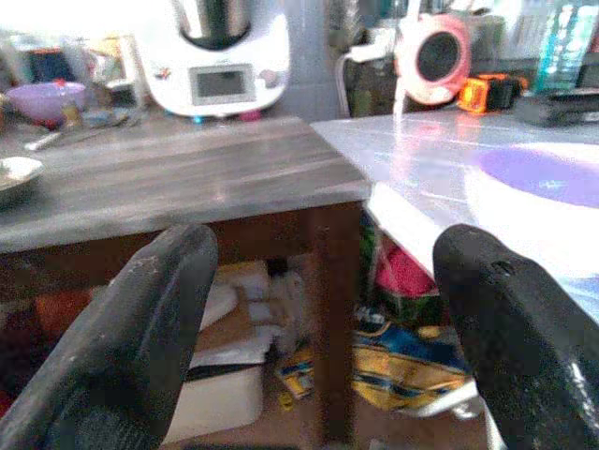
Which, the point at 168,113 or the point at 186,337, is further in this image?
the point at 168,113

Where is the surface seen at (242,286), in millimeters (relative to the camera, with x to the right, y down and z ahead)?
(-143, 151, 924)

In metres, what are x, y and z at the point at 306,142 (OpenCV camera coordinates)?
(0.007, -0.122, 0.564)

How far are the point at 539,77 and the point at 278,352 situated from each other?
78.8 cm

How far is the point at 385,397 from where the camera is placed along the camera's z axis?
81.3 centimetres

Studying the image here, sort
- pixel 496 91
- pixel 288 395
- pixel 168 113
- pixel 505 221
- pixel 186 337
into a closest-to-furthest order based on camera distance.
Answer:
pixel 186 337
pixel 505 221
pixel 496 91
pixel 168 113
pixel 288 395

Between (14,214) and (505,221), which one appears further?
(14,214)

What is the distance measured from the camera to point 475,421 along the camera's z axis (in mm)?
910

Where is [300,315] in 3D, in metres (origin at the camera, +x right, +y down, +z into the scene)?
(-0.002, 0.219, 0.909)

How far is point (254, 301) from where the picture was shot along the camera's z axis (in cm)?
91.5

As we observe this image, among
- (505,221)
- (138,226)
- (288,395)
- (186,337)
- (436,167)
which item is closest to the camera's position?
(186,337)

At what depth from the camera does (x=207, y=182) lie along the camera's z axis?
1.423ft

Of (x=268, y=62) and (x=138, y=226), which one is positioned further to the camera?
(x=268, y=62)

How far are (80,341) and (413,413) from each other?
885 millimetres

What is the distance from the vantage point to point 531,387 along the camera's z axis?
0.062m

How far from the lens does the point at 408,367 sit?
796 millimetres

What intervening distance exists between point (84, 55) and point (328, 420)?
0.889 metres

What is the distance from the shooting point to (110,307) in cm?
6.2

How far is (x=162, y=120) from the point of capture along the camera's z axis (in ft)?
2.387

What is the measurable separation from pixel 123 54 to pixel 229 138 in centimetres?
42.3

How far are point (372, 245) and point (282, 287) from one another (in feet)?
0.821

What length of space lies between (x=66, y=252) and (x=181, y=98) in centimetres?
40.9

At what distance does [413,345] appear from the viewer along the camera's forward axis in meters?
0.817
